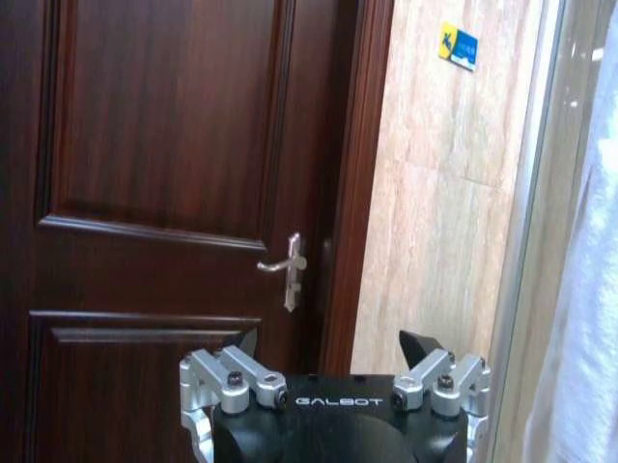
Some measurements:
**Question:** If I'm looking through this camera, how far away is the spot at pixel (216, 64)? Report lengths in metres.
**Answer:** 0.691 metres

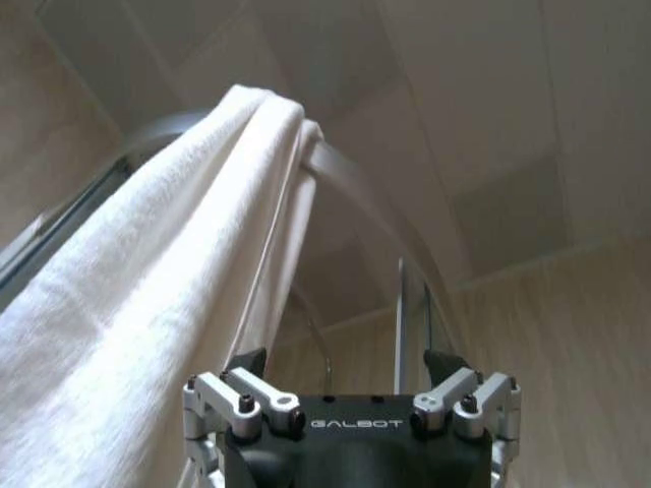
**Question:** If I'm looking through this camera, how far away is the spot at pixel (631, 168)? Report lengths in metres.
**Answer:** 0.856 metres

